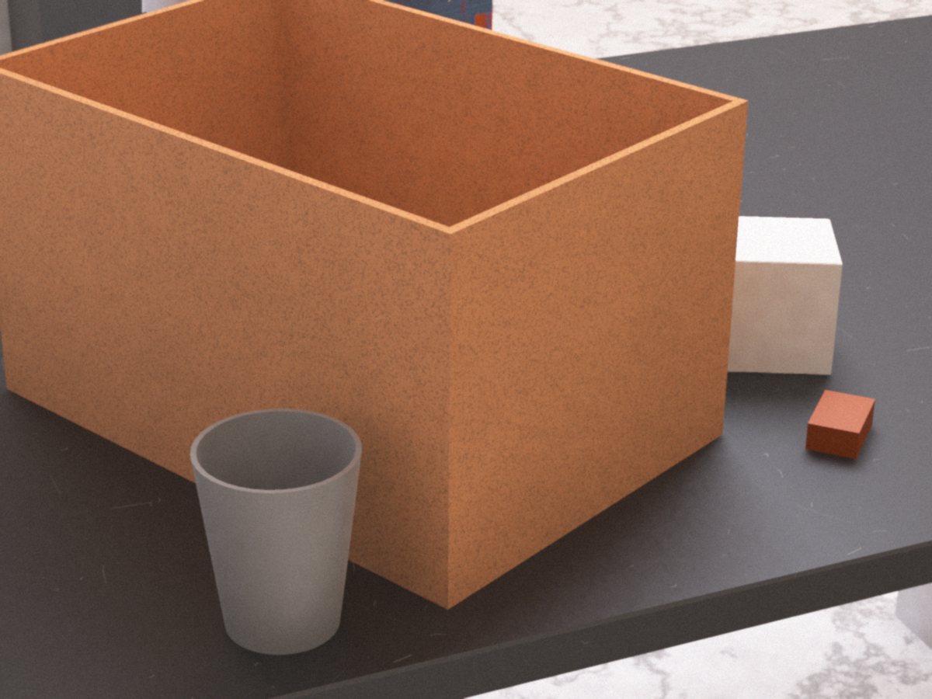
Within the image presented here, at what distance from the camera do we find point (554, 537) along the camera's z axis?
1.151m

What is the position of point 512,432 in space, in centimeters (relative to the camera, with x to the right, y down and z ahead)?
(2.5, 4.4, 108.6)

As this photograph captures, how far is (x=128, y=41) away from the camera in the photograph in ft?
4.240

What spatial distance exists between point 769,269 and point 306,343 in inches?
14.07

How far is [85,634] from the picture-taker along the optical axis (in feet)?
3.499

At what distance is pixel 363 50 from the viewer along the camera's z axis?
135.4 centimetres

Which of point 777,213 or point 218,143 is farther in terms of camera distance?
point 777,213

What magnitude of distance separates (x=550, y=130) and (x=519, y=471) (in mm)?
263

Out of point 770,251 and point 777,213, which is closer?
point 770,251

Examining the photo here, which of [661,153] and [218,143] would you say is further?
[218,143]

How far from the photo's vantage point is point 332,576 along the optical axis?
1041 mm

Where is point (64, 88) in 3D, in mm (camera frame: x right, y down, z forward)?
(-251, -163, 1264)

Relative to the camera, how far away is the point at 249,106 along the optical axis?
1.394 metres

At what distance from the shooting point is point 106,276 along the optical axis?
1196 millimetres

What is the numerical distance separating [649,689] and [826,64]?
764mm

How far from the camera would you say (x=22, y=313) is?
4.162ft

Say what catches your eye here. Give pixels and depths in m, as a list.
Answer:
- cup [278, 531]: 1.006 m

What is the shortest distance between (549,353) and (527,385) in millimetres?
22
